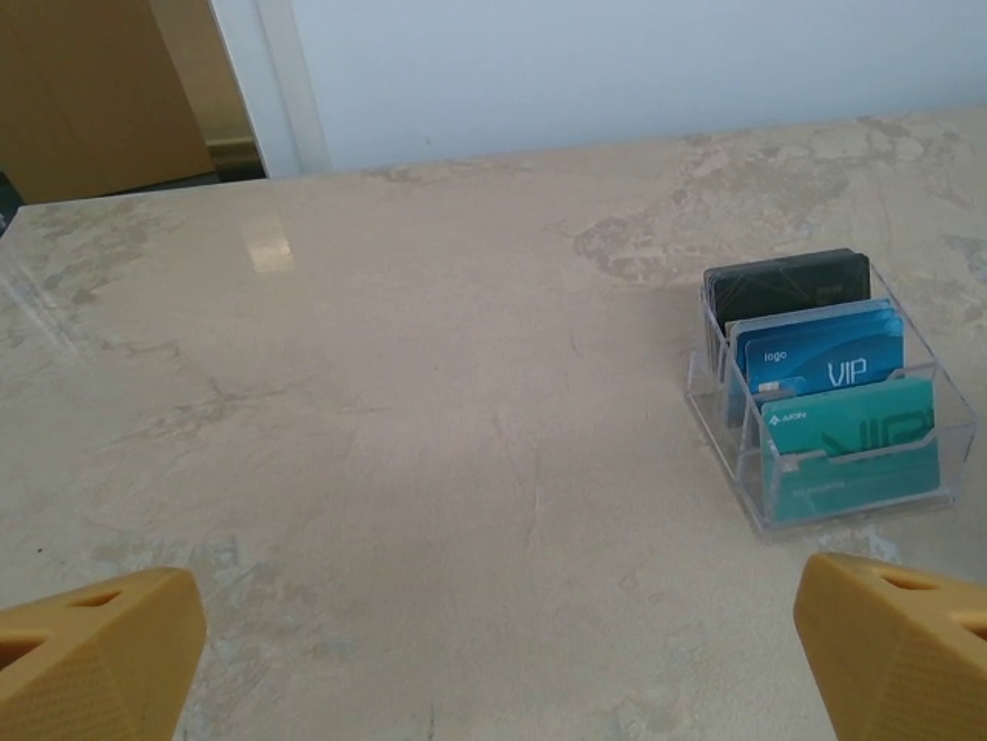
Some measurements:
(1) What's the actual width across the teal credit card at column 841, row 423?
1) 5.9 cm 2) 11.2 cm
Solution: 1)
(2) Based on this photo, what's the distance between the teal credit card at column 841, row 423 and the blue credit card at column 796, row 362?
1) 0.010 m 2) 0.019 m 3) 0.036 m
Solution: 3)
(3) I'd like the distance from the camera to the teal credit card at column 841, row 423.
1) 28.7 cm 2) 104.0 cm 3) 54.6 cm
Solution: 1)
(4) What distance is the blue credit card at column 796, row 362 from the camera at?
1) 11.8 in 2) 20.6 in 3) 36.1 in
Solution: 1)
